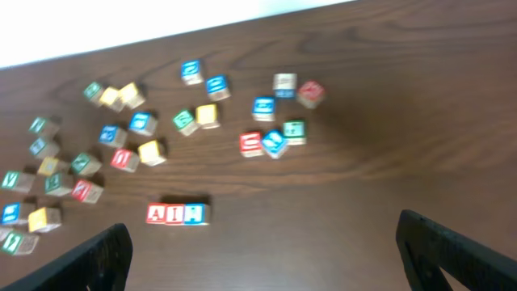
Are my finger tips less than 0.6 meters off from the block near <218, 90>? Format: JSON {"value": true}
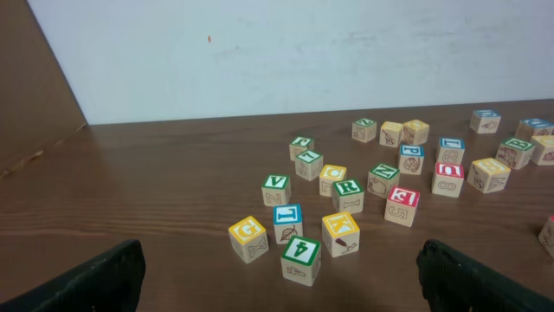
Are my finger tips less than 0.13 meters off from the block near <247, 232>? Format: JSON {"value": false}
